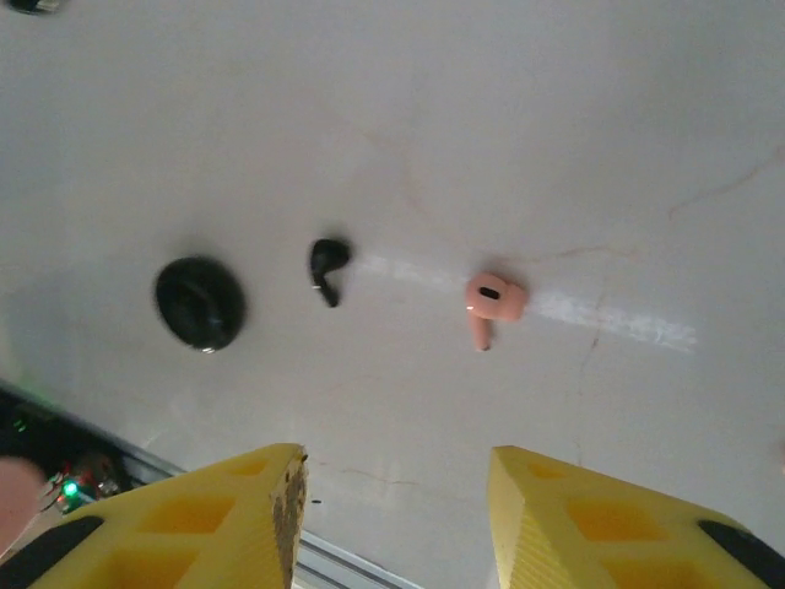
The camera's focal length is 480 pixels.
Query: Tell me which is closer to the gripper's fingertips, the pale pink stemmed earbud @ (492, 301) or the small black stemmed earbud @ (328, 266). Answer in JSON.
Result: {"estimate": "pale pink stemmed earbud"}
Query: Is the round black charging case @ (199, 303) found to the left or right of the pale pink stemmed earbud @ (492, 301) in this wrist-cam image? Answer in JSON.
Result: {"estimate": "left"}
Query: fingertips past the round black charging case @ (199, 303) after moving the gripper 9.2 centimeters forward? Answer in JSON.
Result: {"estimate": false}
